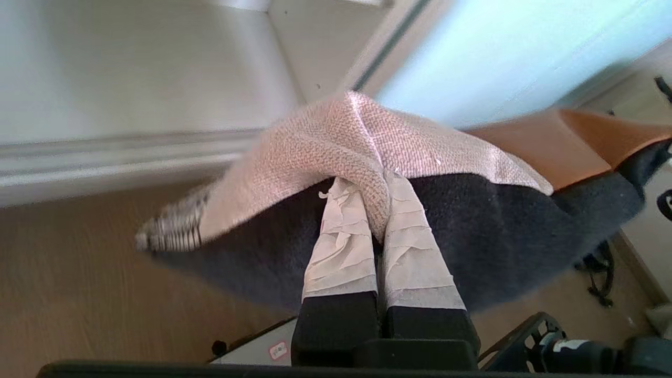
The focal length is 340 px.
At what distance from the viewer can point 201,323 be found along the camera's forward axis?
0.759 meters

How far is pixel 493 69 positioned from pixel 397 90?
0.335 meters

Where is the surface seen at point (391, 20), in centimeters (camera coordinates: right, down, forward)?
(10.8, -35.0, 68.6)

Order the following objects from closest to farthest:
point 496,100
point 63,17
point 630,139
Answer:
point 630,139, point 63,17, point 496,100

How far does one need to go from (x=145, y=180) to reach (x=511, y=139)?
782mm

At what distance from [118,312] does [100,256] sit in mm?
124

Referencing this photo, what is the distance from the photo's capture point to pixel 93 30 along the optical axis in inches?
34.10

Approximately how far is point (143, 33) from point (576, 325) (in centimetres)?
183.7

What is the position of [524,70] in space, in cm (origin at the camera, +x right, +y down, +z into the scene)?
(59.9, -39.6, 108.7)

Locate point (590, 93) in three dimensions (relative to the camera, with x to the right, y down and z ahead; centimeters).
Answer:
(114.5, -45.7, 153.2)

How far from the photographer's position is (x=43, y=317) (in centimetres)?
63.3

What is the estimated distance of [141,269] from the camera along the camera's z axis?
2.436 feet

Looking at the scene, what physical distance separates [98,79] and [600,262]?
6.759ft

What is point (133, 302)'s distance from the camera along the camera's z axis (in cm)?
71.1

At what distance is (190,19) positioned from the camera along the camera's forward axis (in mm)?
1034

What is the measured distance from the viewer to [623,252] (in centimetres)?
173.2

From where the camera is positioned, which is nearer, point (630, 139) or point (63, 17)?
point (630, 139)

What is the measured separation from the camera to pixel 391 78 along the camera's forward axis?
0.814 metres

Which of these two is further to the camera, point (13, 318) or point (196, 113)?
point (196, 113)

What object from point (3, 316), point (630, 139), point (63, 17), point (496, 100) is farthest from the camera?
point (496, 100)

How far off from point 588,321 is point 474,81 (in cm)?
114.3

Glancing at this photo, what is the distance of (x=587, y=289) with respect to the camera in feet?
4.933

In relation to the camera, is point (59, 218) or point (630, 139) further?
point (59, 218)
